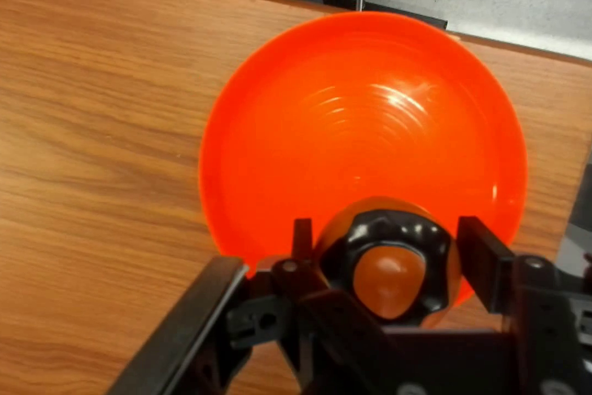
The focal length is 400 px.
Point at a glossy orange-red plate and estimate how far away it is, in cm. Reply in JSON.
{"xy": [362, 113], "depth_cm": 24.2}
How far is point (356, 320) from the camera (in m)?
0.091
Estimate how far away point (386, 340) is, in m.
0.084
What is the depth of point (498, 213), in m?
0.241
